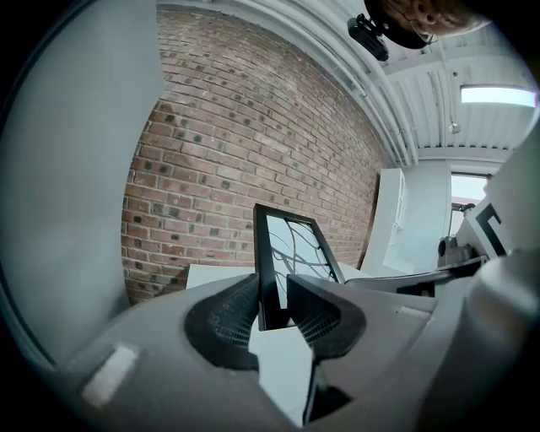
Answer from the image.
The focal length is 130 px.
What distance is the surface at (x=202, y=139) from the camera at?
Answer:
About 0.487 m.
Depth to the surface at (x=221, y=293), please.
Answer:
About 0.069 m.
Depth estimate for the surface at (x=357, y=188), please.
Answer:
About 1.112 m.
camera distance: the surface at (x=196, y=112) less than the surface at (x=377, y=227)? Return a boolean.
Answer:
True
